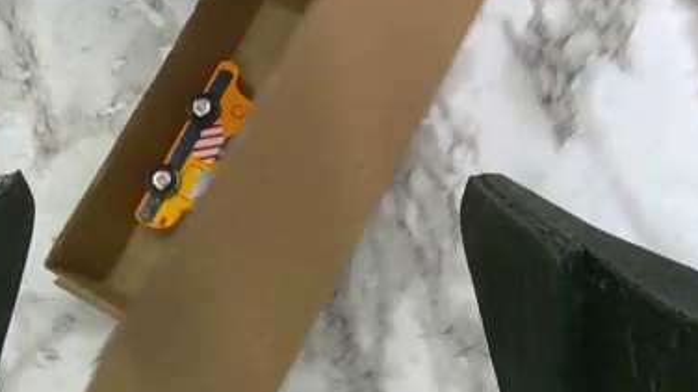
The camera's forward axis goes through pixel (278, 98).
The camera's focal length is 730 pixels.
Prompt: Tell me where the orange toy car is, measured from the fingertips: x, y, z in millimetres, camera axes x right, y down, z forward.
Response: (-22, -11, 209)

